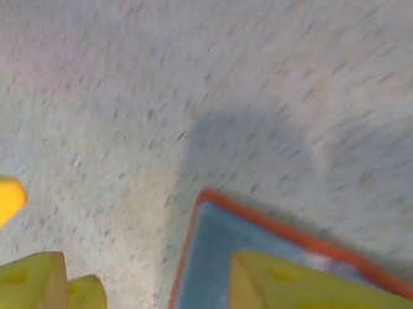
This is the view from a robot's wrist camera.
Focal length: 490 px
how far is the card holder at pixel (203, 291) in front of gripper along the direction its pointing

Along where the gripper points, the separation between its tips and the card holder at pixel (203, 291) is 86 mm.

Sideways distance, fingertips to the card holder at pixel (203, 291)?

For the fingers to line up with the card holder at pixel (203, 291), the hand should shift 26 mm right.

Would you say the end effector should go up or down, in its camera view, to point directly at the card holder at pixel (203, 291)?

In image space, the end effector points at the card holder at pixel (203, 291) after moving down.

